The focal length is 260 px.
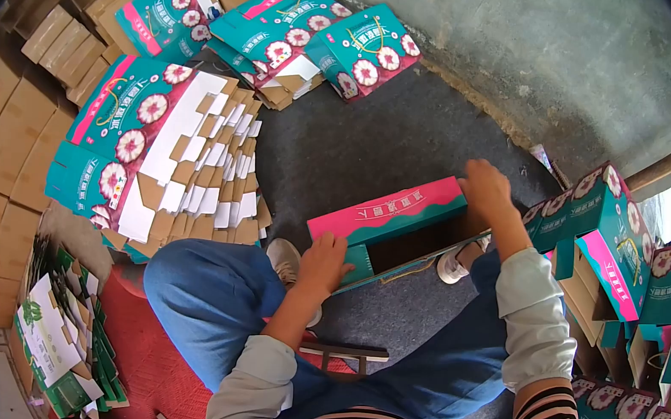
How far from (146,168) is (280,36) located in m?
0.627

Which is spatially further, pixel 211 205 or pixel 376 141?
pixel 376 141

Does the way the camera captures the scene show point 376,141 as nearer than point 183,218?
No

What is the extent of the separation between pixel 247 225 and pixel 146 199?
0.910 ft

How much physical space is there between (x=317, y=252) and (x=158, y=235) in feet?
1.283

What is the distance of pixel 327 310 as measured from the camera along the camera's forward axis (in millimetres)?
682

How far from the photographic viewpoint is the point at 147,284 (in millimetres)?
267

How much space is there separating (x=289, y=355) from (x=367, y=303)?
0.418m

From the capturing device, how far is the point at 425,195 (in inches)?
20.21

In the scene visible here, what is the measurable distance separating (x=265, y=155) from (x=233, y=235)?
1.013ft

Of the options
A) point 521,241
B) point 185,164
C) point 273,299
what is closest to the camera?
point 521,241

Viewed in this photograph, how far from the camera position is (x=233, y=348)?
0.306 m

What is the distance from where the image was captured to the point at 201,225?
1.895 feet

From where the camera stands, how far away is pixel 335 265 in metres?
0.413

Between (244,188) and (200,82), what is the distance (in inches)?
12.93

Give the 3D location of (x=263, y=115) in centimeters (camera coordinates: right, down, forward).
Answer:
(-25.0, -33.3, 86.2)

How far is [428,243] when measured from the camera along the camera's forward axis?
0.750 m

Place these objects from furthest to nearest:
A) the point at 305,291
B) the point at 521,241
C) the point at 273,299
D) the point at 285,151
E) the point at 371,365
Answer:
1. the point at 285,151
2. the point at 371,365
3. the point at 273,299
4. the point at 305,291
5. the point at 521,241

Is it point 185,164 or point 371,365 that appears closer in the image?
point 185,164

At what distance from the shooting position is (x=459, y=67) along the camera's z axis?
842mm

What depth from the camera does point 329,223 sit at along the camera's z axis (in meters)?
0.492

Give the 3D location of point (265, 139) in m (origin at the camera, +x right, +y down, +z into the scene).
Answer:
(-0.233, -0.238, 0.843)

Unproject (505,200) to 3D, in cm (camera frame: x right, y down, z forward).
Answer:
(24.5, -1.7, 32.2)
